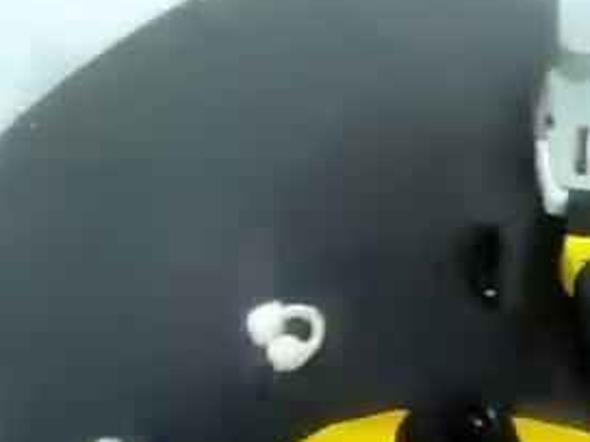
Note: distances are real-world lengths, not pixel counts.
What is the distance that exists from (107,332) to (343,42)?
29.8cm

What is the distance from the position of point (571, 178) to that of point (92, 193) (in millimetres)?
287

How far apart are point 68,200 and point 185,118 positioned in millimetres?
107

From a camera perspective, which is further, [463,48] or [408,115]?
[463,48]

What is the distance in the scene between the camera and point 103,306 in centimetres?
22.1

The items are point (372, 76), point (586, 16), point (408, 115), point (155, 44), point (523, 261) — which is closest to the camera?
point (586, 16)

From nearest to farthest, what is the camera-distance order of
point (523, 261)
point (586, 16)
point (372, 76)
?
point (586, 16)
point (523, 261)
point (372, 76)

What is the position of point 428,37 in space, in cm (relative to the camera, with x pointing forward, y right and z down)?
(35.6, 10.6, -15.6)

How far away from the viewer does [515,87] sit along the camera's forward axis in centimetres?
27.7

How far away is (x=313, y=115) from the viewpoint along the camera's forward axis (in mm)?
297

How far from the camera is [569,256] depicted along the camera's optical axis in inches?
5.79

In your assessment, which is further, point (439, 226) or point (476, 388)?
point (439, 226)

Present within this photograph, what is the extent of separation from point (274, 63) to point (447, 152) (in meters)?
0.19

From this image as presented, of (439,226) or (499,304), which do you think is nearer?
(499,304)

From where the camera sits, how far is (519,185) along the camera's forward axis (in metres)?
0.21

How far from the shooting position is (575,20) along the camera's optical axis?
5.68 inches

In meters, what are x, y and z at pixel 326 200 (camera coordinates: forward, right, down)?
(0.236, 0.016, -0.010)

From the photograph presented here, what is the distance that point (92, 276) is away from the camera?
239 mm

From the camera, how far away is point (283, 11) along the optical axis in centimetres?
47.0

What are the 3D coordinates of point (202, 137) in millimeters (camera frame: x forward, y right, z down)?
(310, -66, -55)

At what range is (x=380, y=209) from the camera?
22.2 cm

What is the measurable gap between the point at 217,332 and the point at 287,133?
143 mm

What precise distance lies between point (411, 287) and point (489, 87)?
0.571 ft
